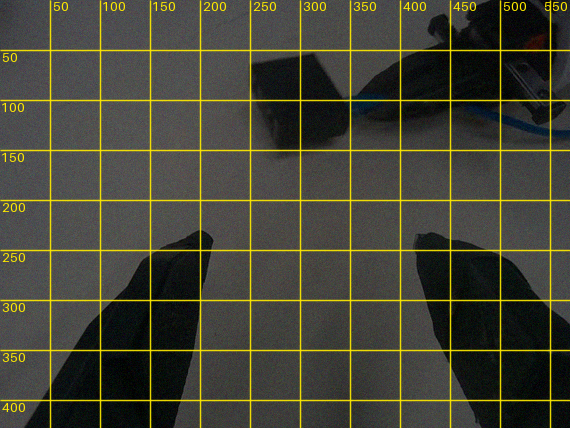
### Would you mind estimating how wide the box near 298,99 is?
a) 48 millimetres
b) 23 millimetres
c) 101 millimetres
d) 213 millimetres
a) 48 millimetres

